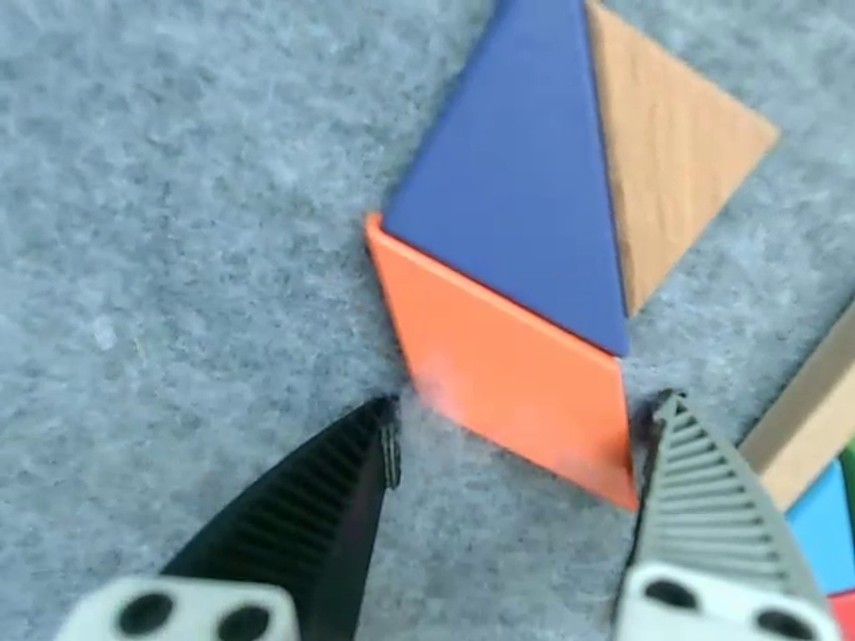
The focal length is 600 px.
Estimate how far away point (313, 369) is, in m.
0.110
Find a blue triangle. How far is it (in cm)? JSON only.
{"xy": [521, 200], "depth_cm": 9.0}
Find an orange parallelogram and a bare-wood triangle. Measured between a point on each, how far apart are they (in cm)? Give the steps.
Orange parallelogram: at (501, 381), depth ≈ 10.5 cm
Bare-wood triangle: at (668, 148), depth ≈ 8.6 cm
Offset across the image ≈ 4.1 cm
Depth offset = 10.5 − 8.6 = 1.9 cm
Distance = √(offset across the image² + depth offset²) = √(4.1² + 1.9²) = 4.5 cm
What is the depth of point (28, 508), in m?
0.125
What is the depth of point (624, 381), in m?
0.111
